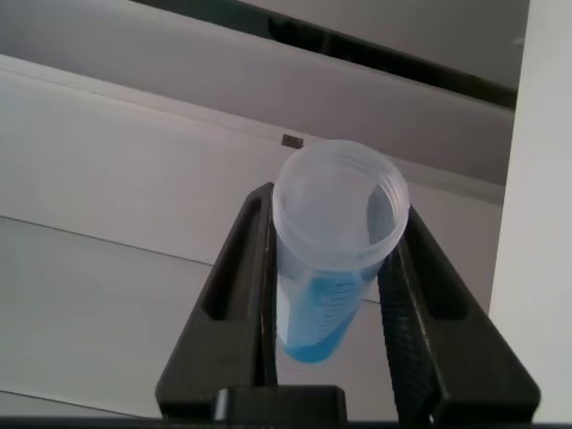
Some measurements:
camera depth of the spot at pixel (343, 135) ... 101.2 centimetres
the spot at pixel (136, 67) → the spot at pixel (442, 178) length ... 76.4 centimetres
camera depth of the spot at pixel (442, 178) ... 82.6 centimetres
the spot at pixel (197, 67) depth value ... 92.9 centimetres
